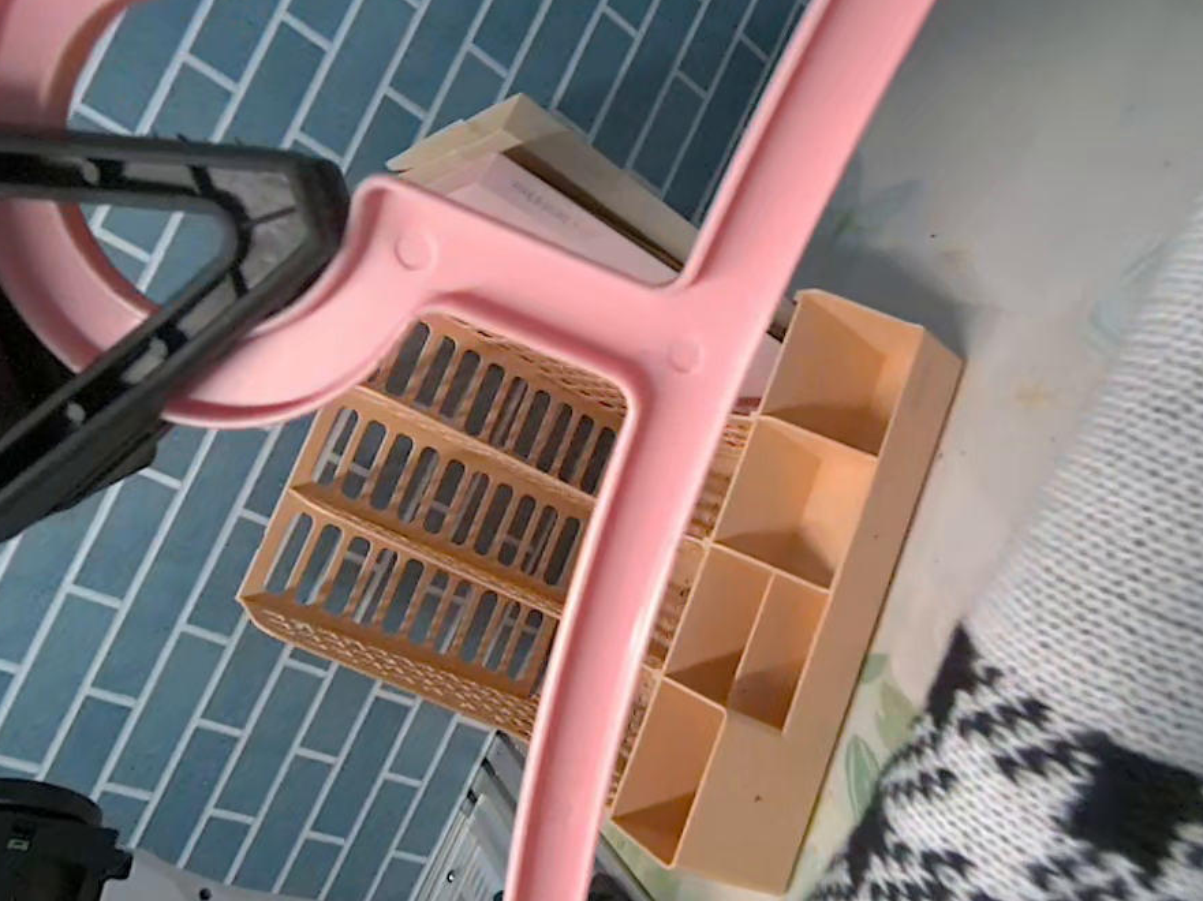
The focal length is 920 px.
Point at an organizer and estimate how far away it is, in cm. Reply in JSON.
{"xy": [727, 765], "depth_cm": 49.9}
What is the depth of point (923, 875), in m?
0.186
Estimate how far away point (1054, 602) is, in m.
0.180
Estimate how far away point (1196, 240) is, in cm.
17.3
